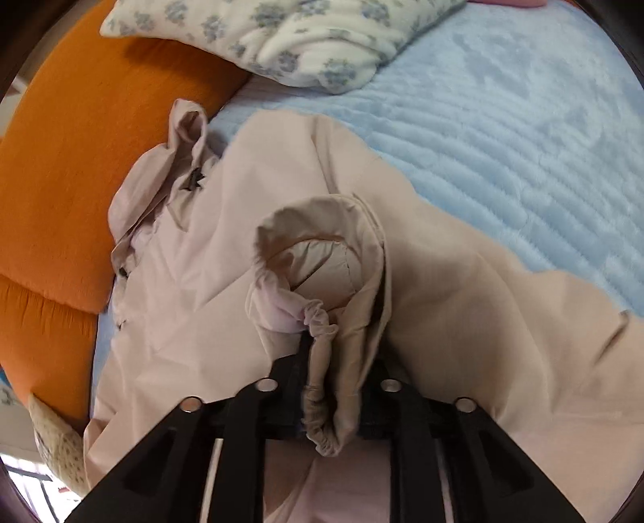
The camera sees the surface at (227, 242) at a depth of 14.1 centimeters.
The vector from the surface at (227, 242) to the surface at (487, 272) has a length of 13.8 centimeters.
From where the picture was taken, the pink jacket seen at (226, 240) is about 14.2 centimeters away.
